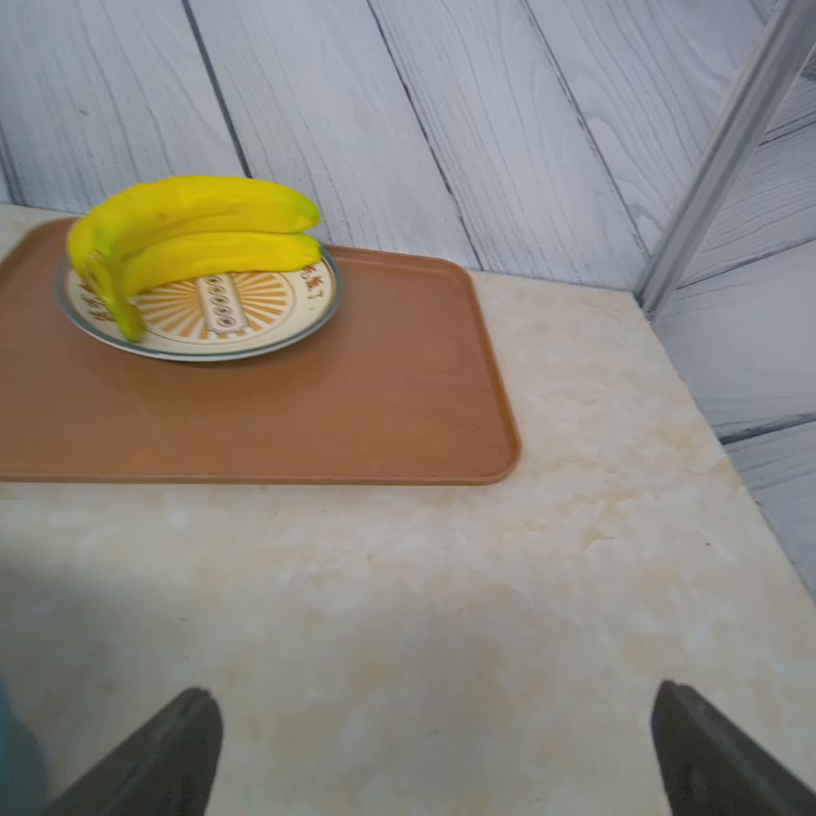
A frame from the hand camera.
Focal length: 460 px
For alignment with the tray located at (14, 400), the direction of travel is left.
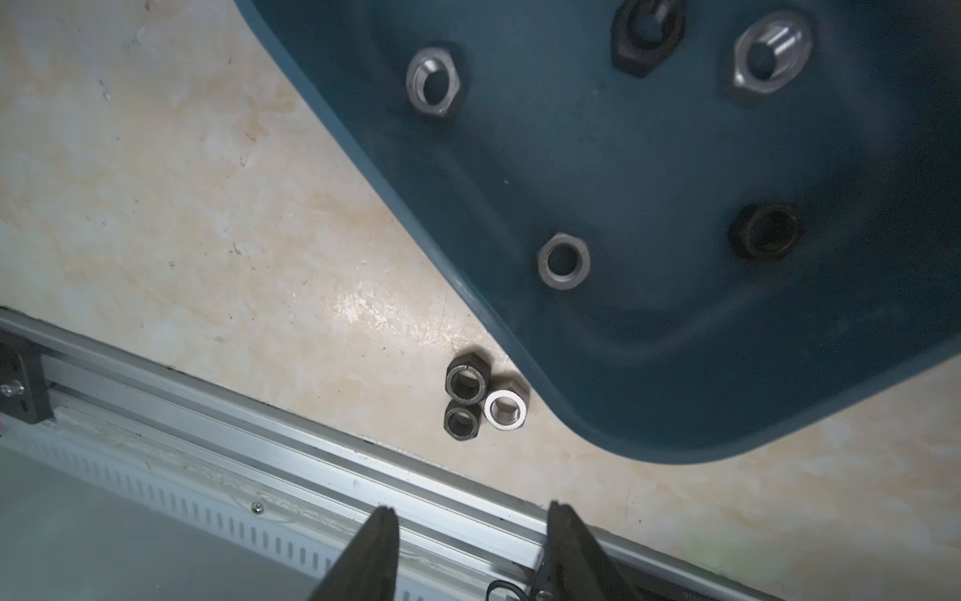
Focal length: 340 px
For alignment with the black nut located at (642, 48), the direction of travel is right.
